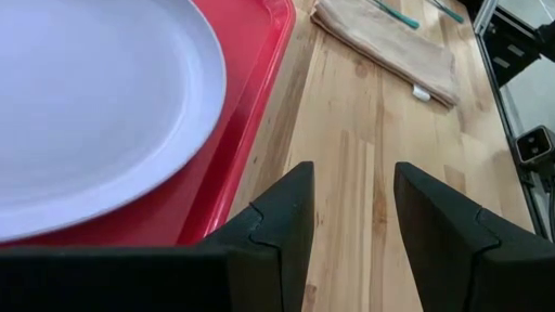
Q: What lateral offset separates the plate seen at (102,72) from the gripper's fingertips? Report lengths in m. A rough figure will do.
A: 0.18 m left
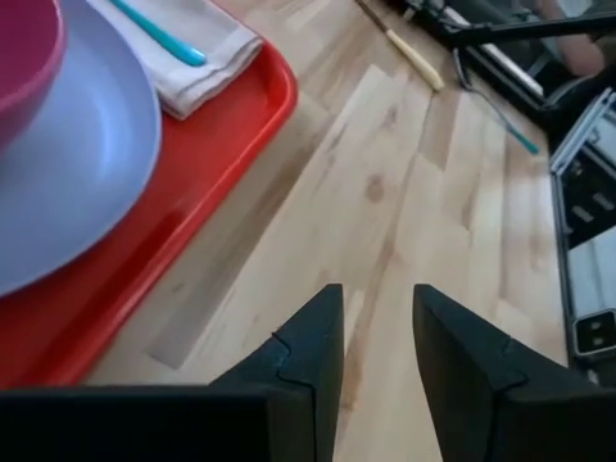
Q: What lateral offset separates the beige napkin seen at (184,84) from the gripper's fingertips? Report lengths in m. A rough figure will do.
A: 0.13 m left
